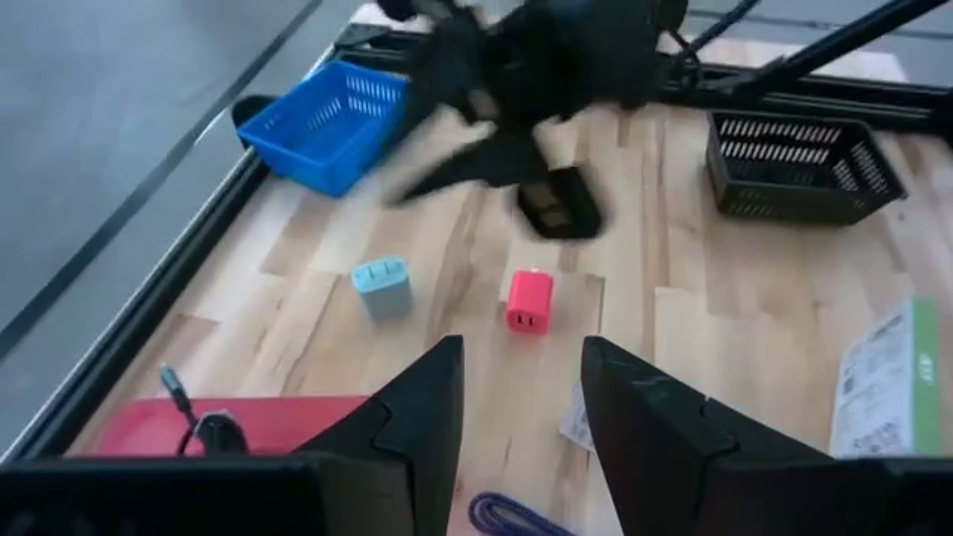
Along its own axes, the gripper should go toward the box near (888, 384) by 9.5 inches right and 4.3 inches down.
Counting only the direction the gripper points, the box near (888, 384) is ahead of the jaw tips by 6.2 inches.
